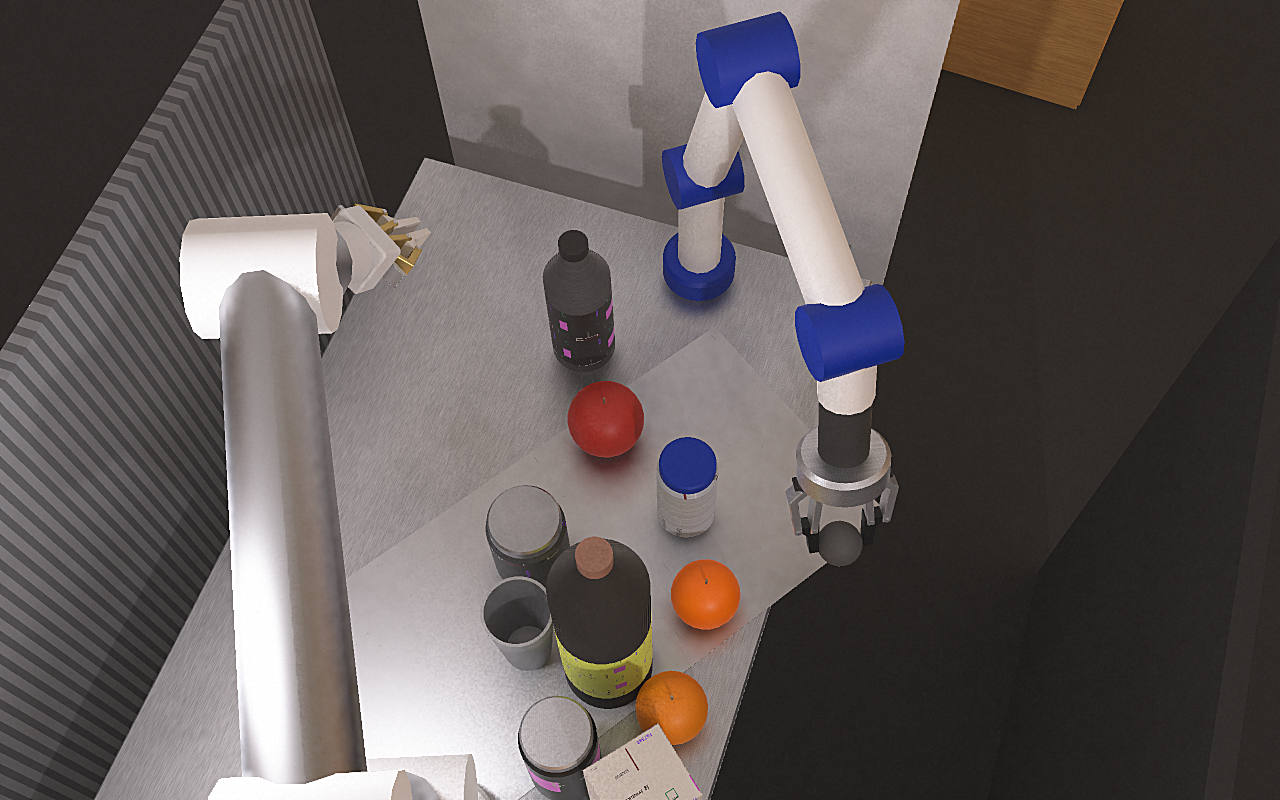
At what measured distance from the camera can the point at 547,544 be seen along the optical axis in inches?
50.53

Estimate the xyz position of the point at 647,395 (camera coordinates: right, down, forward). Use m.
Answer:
(0.008, -0.005, 1.474)

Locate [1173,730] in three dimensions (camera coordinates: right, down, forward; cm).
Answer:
(45.1, 27.9, 113.6)

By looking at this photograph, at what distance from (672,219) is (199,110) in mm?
621

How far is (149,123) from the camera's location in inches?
49.81

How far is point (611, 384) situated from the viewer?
1.405 meters

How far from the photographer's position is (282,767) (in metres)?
0.805

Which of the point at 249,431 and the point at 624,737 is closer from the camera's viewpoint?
the point at 249,431

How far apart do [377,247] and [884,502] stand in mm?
515

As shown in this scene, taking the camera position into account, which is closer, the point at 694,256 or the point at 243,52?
the point at 243,52

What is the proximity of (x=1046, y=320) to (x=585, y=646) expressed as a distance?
1416mm

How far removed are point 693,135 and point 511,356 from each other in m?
0.365

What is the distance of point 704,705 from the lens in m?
1.269

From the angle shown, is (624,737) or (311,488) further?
(624,737)

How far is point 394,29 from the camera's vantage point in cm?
261.5

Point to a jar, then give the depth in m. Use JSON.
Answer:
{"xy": [526, 532], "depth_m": 1.288}

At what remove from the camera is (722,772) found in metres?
1.956

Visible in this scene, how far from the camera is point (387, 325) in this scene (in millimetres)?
1522
